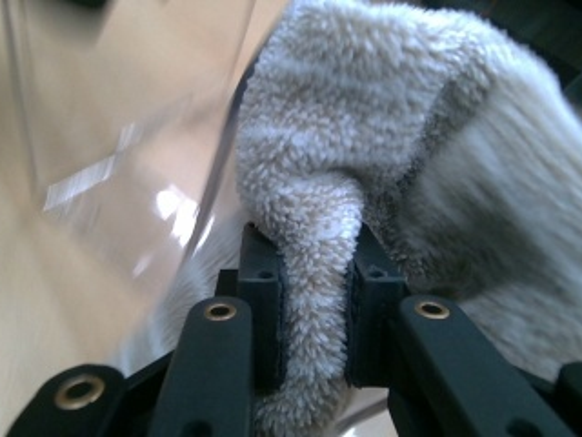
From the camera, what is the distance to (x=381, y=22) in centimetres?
7.8

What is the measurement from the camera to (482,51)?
80 mm

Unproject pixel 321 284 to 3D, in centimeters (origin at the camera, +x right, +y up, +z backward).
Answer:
(0.6, -1.3, -7.8)

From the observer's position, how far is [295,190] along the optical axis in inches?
3.25

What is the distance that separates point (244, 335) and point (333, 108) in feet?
0.160

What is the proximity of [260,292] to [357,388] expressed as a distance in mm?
26

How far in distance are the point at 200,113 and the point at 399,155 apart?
19.5cm

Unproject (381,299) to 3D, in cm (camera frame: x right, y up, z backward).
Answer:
(1.6, -1.5, -7.3)

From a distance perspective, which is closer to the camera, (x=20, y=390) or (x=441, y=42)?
(x=441, y=42)

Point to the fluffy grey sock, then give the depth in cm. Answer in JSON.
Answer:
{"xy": [395, 173], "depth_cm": 8.8}

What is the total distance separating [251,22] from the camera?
0.360 meters

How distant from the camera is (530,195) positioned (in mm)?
84

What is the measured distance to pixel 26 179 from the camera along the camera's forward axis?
179 mm

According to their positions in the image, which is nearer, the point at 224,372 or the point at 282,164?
the point at 224,372

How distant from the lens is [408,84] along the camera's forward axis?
0.081 meters

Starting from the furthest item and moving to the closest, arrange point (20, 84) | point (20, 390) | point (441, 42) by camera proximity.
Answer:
point (20, 84)
point (20, 390)
point (441, 42)

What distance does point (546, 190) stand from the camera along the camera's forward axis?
0.274 feet
